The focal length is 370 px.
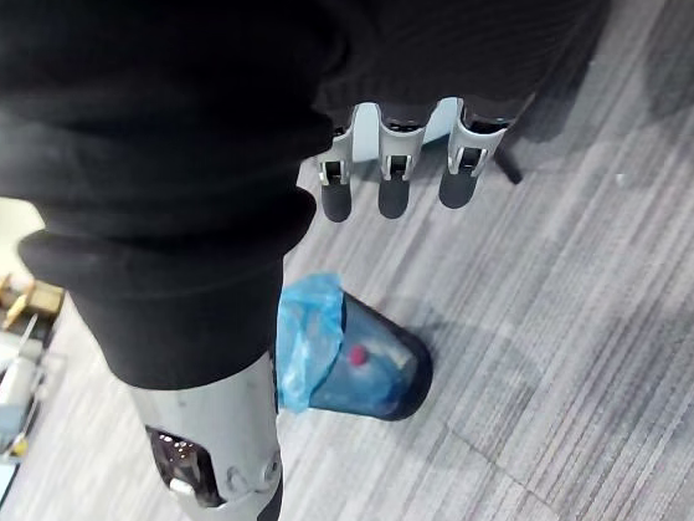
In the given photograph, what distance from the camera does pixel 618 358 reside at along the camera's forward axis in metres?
0.469

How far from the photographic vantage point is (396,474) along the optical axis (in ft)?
2.007

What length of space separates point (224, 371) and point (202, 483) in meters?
0.026

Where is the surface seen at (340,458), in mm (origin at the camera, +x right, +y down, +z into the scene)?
(-12, 388, 712)

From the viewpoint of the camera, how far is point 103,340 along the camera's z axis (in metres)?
0.056

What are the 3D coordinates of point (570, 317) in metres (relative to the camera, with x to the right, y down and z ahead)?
(0.312, 0.080, 0.530)

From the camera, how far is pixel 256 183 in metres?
0.048

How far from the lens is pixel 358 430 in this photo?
0.707 m

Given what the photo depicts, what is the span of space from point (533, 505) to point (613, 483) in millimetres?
99

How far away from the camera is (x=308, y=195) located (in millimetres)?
61

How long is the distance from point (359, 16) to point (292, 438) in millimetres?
916

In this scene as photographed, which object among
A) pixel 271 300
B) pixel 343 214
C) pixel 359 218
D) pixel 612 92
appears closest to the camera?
pixel 271 300

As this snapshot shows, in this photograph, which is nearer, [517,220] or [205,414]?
[205,414]

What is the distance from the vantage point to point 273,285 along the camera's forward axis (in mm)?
60

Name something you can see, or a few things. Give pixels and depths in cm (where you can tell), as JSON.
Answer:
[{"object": "translucent blue bag", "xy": [308, 336]}, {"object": "dark small bin", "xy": [396, 393], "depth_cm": 62.0}]

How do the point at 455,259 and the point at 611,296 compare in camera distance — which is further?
the point at 455,259

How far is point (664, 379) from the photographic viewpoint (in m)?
0.427

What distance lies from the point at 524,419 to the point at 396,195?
49.3 cm
